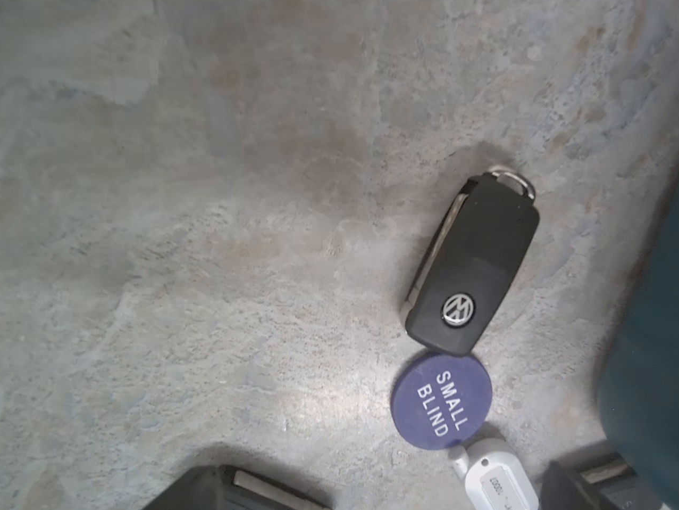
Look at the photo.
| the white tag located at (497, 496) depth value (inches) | 6.1 |
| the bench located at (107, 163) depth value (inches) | 4.9 |
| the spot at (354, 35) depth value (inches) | 4.7 |
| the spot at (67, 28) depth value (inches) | 4.5 |
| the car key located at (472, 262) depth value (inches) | 4.9 |
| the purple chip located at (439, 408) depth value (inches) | 5.9 |
